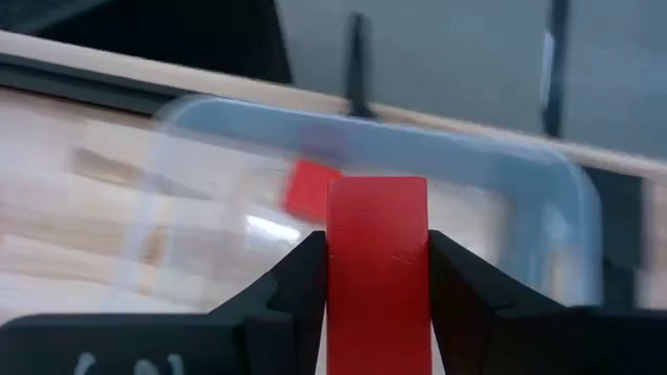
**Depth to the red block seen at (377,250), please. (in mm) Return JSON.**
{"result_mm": 94}

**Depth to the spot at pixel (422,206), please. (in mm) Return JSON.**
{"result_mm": 95}

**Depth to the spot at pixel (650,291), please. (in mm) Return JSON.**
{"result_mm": 189}

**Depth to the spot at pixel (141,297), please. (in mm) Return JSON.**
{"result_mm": 211}

